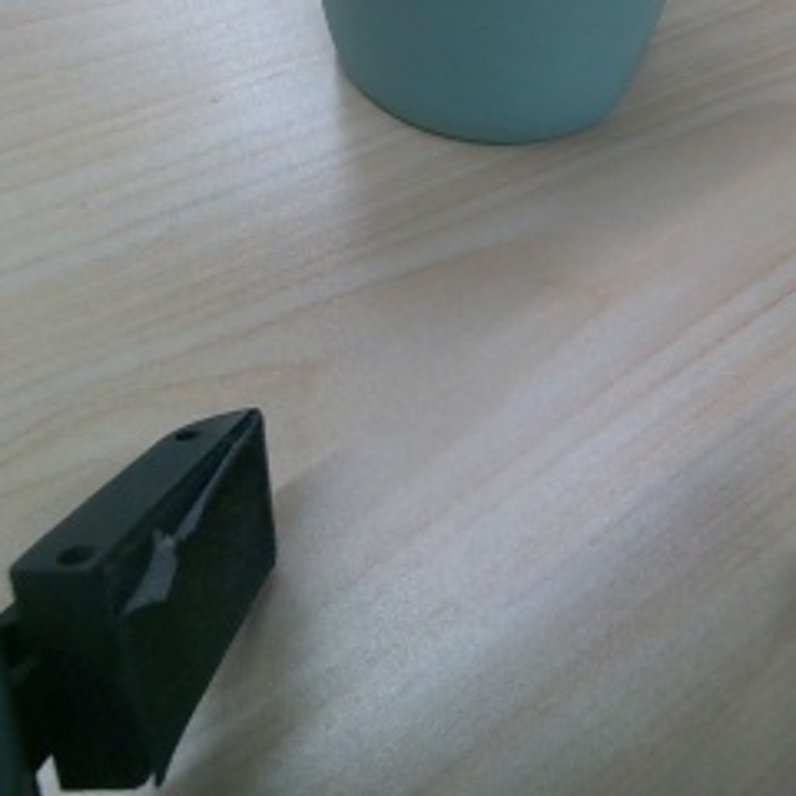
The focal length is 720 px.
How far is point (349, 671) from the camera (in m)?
0.098
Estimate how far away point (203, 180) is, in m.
0.138
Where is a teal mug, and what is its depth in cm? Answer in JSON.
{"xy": [495, 71], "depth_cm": 13.2}
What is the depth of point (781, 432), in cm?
12.2
